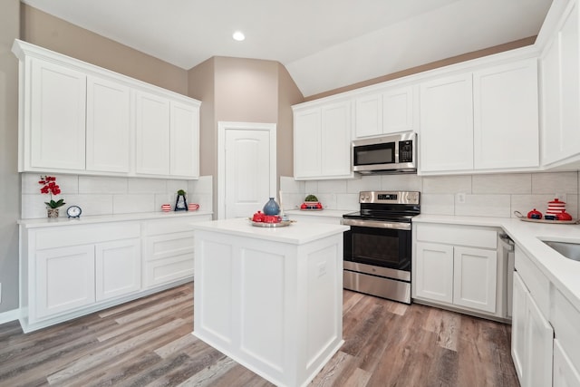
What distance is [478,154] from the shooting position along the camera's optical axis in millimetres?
2533

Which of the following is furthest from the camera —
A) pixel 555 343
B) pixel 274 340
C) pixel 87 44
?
pixel 87 44

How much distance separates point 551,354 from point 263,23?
3399mm

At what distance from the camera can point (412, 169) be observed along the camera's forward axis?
9.62 ft

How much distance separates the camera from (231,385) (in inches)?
61.5

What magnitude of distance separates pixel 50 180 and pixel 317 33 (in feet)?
10.7

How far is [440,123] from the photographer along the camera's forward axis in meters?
2.73

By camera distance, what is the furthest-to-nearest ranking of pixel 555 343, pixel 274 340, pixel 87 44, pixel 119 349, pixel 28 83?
pixel 87 44 > pixel 28 83 > pixel 119 349 > pixel 274 340 > pixel 555 343

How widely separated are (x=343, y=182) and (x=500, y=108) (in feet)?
6.25

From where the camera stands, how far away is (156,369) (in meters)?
1.71

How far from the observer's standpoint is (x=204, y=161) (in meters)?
3.67

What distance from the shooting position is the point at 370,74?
348 cm

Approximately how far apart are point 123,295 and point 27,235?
1.00 meters

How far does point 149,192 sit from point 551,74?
4.21 meters

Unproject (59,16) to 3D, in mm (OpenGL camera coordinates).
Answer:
(-2385, 1827, -2699)

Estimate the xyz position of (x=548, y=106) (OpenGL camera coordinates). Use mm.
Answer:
(2046, 688, -2064)

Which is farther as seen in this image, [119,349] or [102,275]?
[102,275]

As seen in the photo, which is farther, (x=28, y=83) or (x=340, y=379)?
(x=28, y=83)

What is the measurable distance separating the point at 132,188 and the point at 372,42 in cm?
345

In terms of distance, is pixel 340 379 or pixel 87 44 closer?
pixel 340 379

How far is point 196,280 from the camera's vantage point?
204 cm

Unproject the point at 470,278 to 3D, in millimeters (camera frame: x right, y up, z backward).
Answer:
(1652, -778, -2385)

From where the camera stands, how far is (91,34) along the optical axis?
296cm
